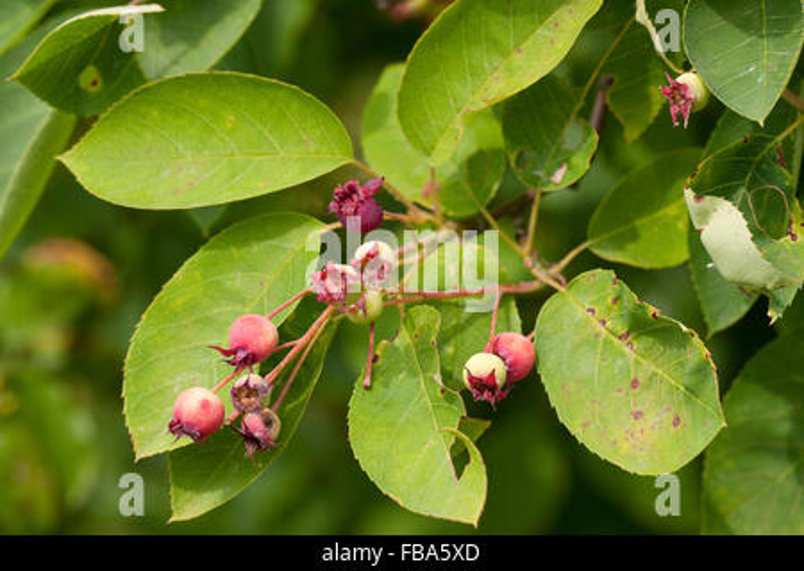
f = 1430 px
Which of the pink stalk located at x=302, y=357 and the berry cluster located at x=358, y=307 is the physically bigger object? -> The berry cluster.
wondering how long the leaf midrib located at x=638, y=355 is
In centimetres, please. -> 3.5cm.
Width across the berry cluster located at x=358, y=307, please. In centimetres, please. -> 3.3cm.
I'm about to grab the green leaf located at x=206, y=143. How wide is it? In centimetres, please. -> 2.2cm.
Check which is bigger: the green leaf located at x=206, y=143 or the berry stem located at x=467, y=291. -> The green leaf.
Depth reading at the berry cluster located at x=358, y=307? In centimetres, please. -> 24.1cm.
